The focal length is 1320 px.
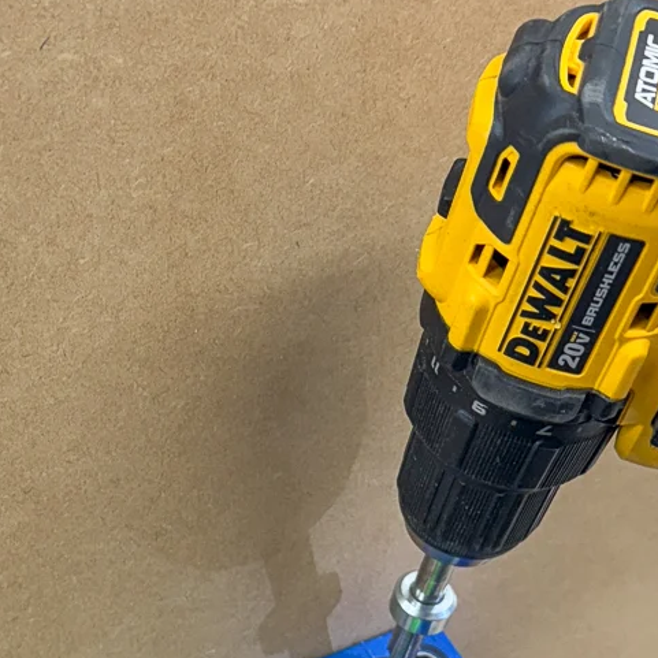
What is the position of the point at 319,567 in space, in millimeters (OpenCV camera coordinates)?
(-4, 113, 617)

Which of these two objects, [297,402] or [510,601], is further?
[510,601]

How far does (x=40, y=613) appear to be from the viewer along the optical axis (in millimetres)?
526

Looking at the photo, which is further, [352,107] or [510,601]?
[510,601]

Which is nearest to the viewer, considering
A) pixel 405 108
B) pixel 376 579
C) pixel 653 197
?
pixel 653 197

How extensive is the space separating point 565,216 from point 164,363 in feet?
0.53

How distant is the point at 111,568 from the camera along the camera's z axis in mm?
537

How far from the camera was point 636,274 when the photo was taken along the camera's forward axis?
1.49 ft

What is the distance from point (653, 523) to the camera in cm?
74

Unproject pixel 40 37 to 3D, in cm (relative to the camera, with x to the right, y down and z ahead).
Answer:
(-9, -9, 42)

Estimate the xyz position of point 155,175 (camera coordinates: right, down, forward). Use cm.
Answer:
(-6, -5, 47)

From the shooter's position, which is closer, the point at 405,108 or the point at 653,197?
the point at 653,197

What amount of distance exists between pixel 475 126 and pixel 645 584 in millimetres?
396

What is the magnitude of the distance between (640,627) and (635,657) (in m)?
0.02

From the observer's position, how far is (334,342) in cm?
55

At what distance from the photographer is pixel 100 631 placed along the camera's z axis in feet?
1.80

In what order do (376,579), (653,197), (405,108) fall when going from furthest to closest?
(376,579)
(405,108)
(653,197)

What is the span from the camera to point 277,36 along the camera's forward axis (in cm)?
47

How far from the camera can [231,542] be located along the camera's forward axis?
57 cm

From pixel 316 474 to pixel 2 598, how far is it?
15 centimetres

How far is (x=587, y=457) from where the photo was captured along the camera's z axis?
0.53 metres

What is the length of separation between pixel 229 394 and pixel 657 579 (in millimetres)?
350

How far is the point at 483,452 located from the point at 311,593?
0.16 m
